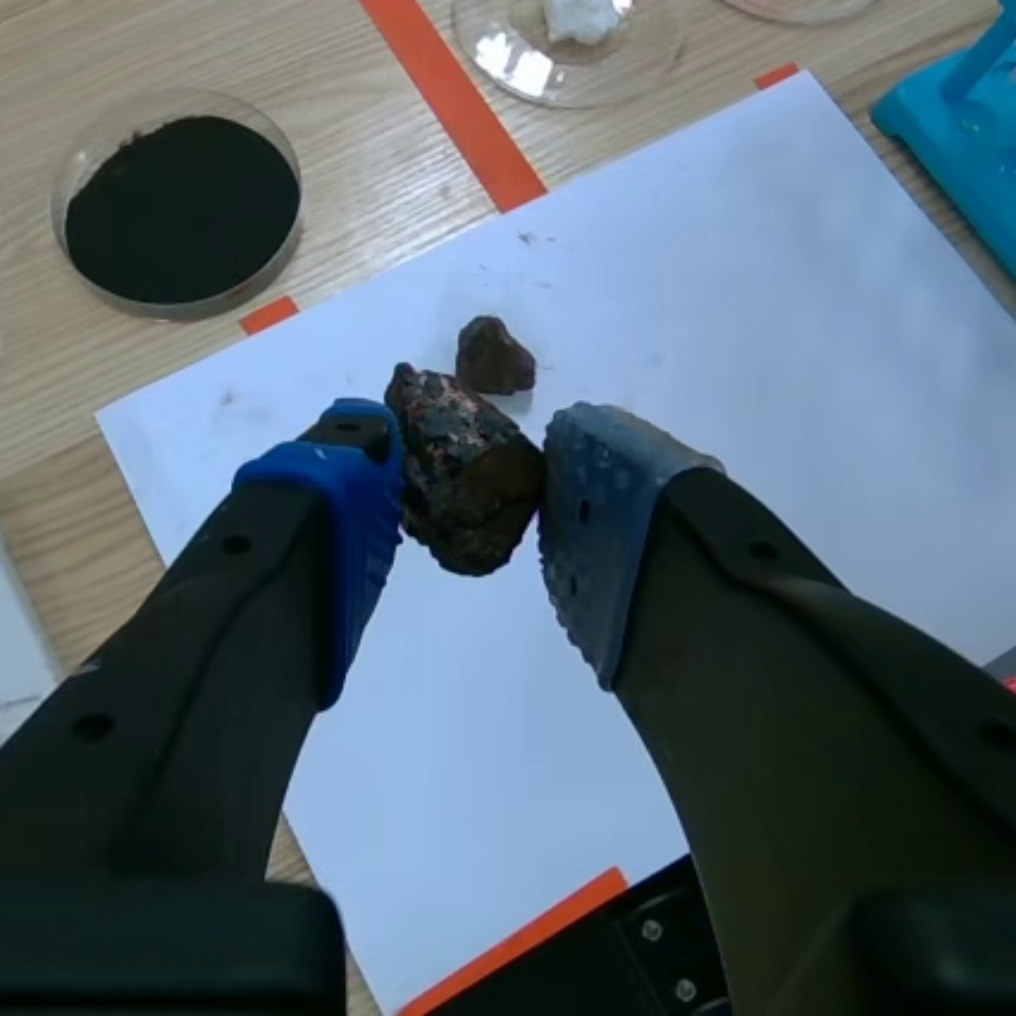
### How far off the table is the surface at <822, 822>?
19.9 cm

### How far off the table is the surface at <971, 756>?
21.6 cm

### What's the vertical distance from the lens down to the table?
28.9 cm

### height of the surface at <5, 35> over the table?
0.0 cm

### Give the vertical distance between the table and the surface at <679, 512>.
18.9 cm

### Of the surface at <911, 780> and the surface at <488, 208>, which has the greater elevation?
the surface at <911, 780>

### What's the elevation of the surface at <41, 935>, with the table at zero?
23.3 cm

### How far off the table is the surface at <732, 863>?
18.0 cm

